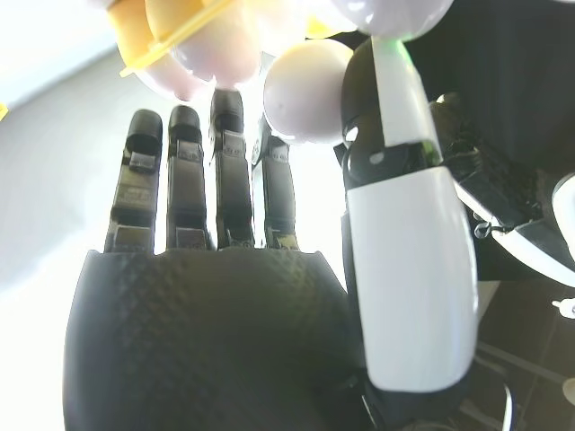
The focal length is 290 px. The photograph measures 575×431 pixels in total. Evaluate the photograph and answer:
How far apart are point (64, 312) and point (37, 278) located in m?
0.046

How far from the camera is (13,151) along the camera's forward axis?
0.842 ft

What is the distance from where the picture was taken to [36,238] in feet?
0.917

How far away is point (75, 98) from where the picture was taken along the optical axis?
0.276m

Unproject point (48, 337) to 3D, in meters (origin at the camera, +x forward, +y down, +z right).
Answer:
(0.303, 0.126, -0.268)

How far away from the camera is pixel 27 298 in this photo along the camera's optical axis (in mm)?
286

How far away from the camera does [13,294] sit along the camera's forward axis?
0.915 ft

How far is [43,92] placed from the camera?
0.857 ft

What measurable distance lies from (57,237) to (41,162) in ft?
0.252

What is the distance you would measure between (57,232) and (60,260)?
3.1 cm

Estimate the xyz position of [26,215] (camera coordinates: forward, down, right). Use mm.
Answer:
(271, -8, -262)

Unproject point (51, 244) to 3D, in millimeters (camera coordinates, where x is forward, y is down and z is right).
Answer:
(287, 22, -249)

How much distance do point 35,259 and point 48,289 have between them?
3.6cm

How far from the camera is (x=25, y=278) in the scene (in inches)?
11.08

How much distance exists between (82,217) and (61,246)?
3.6cm

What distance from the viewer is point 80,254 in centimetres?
30.2

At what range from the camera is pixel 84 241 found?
30.3 centimetres
